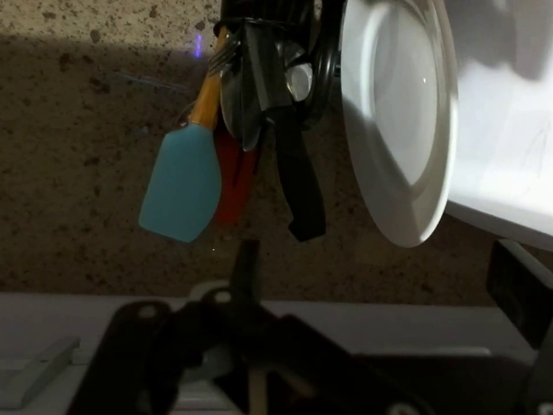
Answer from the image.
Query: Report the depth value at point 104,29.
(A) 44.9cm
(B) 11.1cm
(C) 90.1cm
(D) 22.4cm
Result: A
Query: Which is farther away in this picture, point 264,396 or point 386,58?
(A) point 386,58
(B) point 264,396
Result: A
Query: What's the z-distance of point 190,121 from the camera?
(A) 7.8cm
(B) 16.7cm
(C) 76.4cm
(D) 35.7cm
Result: D
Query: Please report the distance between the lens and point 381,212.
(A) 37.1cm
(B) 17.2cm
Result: A
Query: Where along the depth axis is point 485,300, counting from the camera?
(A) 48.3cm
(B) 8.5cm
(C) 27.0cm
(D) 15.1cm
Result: A
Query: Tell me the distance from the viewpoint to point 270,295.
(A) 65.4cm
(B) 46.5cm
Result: B
